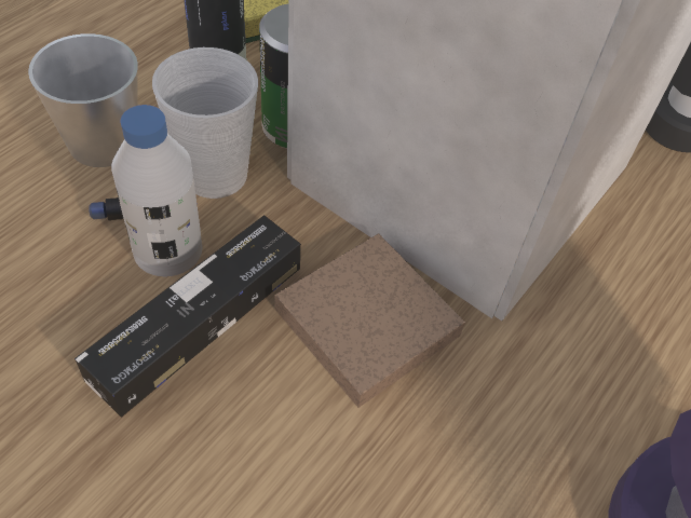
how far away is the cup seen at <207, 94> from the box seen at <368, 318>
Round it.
25 centimetres
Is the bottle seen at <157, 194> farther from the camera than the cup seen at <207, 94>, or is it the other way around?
The cup
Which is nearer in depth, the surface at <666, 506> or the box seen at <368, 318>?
The surface at <666, 506>
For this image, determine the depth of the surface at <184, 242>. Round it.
64 centimetres
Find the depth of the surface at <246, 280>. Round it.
62 centimetres
